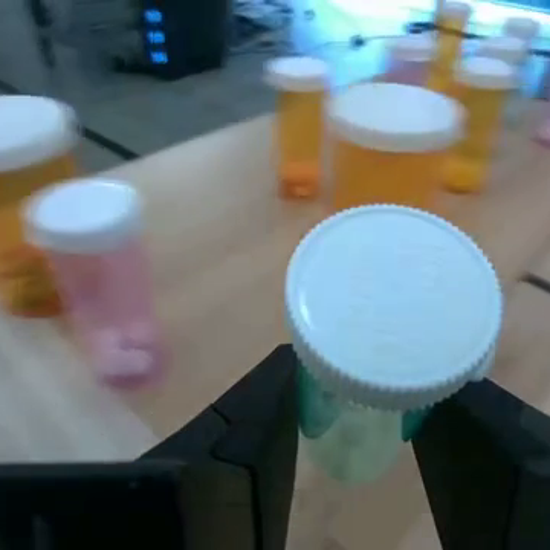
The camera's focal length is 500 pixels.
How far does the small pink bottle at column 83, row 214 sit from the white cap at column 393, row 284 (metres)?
Straight line: 0.086 m.
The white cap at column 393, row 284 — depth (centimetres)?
Somewhere near 7.3 cm.
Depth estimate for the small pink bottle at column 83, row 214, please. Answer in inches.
I'd say 4.8 in.
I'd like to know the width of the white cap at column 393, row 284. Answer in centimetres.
3.1 cm
